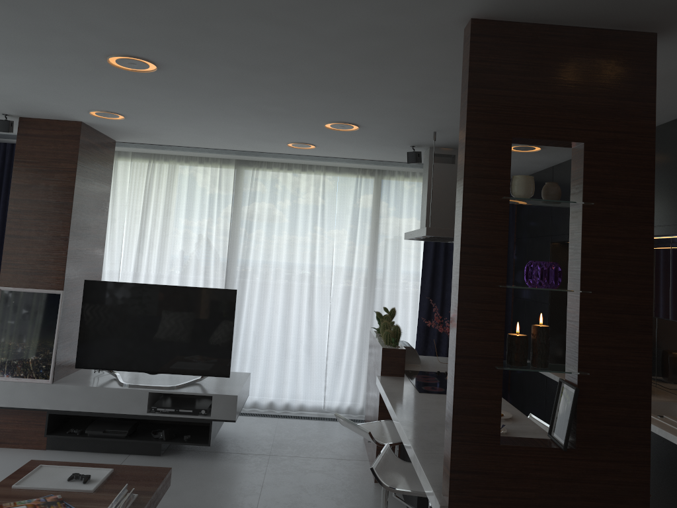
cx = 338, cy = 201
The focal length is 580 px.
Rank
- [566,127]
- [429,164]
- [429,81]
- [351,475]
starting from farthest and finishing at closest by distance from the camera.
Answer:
[429,164] > [351,475] > [429,81] > [566,127]

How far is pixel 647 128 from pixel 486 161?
0.63 meters

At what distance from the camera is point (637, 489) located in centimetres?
209

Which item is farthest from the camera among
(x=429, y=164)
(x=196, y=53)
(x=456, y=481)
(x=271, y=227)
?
(x=271, y=227)

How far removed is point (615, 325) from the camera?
215 cm

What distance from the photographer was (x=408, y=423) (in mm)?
3093

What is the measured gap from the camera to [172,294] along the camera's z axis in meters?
4.73

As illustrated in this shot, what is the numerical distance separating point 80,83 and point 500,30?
8.34 ft

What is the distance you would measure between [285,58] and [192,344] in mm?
2774

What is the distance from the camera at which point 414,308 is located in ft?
20.0

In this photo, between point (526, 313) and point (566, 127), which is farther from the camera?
point (526, 313)

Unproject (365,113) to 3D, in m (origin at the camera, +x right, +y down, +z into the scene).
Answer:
(0.17, -0.58, 3.82)

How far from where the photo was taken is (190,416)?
4451 mm

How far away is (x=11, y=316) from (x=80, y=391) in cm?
79

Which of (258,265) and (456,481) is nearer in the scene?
(456,481)

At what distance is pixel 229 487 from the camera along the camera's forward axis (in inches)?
156

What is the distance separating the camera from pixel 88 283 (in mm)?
4715

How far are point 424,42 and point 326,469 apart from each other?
336 cm

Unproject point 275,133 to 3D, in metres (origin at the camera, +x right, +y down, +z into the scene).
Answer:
(-0.50, -0.54, 4.64)

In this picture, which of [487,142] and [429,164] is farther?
[429,164]

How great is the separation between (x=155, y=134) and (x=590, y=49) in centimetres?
378

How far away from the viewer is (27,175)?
4.63 m

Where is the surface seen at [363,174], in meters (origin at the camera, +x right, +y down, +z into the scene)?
(0.27, -0.29, 6.25)
